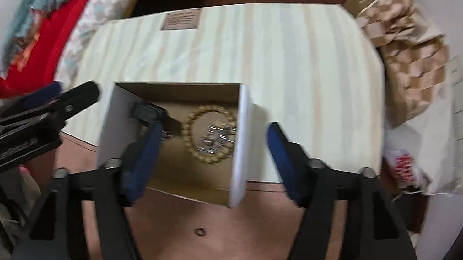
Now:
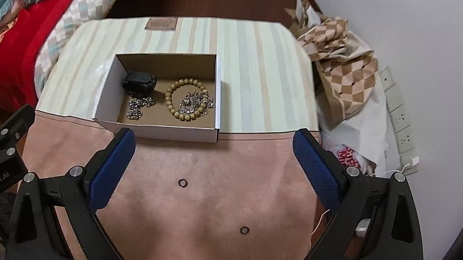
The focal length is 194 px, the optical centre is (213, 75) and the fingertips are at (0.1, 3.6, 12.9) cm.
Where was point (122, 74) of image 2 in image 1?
[129, 101]
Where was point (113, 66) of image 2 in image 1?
[114, 98]
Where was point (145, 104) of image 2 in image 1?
[159, 137]
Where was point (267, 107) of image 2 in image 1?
[319, 145]
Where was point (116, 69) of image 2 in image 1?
[119, 100]
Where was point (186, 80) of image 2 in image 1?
[209, 107]
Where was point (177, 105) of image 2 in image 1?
[198, 141]
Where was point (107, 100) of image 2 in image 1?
[112, 135]
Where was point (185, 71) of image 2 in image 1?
[208, 95]
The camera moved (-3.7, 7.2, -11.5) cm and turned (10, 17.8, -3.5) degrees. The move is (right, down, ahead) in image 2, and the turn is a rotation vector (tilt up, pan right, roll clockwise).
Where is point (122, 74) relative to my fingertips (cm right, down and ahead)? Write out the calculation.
In image 1: (129, 101)
Lens distortion: small
With the camera's turn undone = (129, 101) rotated by (-10, -17.8, 3.5) degrees = (34, 138)
Shift in x = 34 - 122 = -88 px
Pixels from centre = 34 - 213 = -179 px
Depth = (focal length * move right - pixels from centre * move ahead) / shift = (194 * (-3.7) - (-179) * (-11.5)) / (-88) = (-717.8 - 2058.5) / (-88) = -2776.3 / (-88) = 31.5 cm
Right of the camera ≈ -16.0 cm
Down from the camera ≈ -0.2 cm
From the fingertips = (right, down, depth) - fingertips = (-16.0, -0.2, 31.5) - (0.1, 3.6, 12.9) = (-16.1, -3.8, 18.6) cm
Is that point where the fingertips would close? no
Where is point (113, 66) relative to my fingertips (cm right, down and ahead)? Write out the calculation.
In image 1: (114, 98)
Lens distortion: significant, but it mostly cancels in the depth
With the camera's turn undone = (114, 98) rotated by (-10, -17.8, 3.5) degrees = (10, 134)
Shift in x = 10 - 113 = -103 px
Pixels from centre = 10 - 213 = -203 px
Depth = (focal length * move right - pixels from centre * move ahead) / shift = (194 * (-3.7) - (-203) * (-11.5)) / (-103) = (-717.8 - 2334.5) / (-103) = -3052.3 / (-103) = 29.6 cm
Right of the camera ≈ -17.0 cm
Down from the camera ≈ -1.5 cm
From the fingertips = (right, down, depth) - fingertips = (-17.0, -1.5, 29.6) - (0.1, 3.6, 12.9) = (-17.1, -5.1, 16.7) cm
Is that point where the fingertips would close? no
